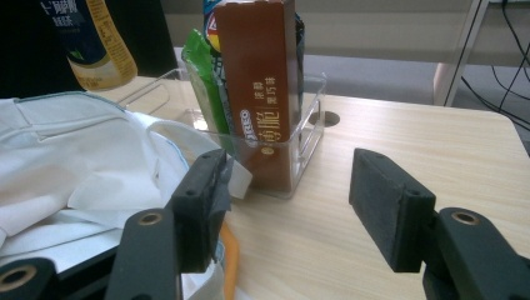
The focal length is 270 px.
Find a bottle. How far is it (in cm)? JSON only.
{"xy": [98, 54], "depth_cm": 27.0}
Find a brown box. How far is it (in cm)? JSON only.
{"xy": [256, 26], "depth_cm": 19.9}
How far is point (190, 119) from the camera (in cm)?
46.3
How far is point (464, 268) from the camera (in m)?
0.05
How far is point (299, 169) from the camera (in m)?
0.31
